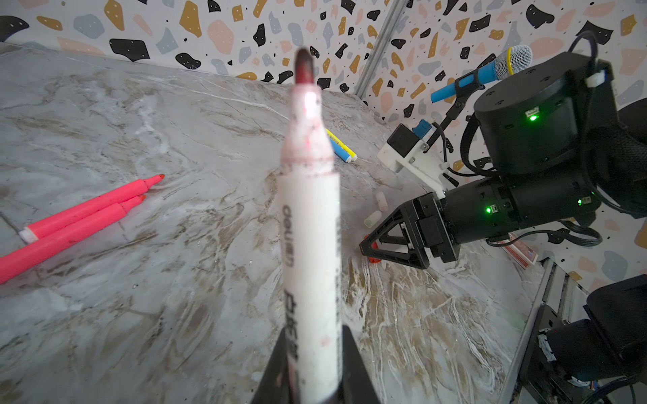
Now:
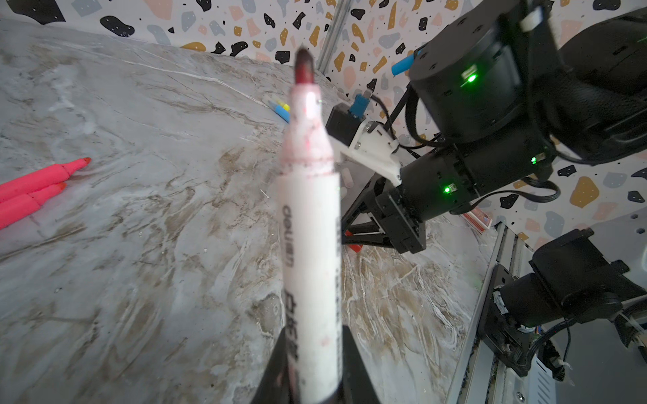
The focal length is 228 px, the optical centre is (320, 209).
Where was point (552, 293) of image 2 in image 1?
[612, 346]
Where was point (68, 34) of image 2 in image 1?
[152, 69]
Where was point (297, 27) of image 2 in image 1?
[339, 57]
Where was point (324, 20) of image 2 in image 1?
[364, 49]
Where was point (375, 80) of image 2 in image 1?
[413, 105]
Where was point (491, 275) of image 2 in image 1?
[536, 316]
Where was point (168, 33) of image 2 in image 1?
[227, 65]
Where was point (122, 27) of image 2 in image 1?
[191, 61]
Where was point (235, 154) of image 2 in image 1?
[278, 174]
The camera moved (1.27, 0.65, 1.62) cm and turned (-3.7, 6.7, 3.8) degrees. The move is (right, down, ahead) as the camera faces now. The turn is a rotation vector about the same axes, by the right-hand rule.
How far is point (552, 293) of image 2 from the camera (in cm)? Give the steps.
Match in image 1: (612, 346)
Lens distortion: small, but non-square pixels can throw off triangulation
Depth ≈ 30.1 cm
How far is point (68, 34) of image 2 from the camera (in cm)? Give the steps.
Match in image 1: (152, 69)
Lens distortion: small, but non-square pixels can throw off triangulation
Depth ≈ 35.0 cm
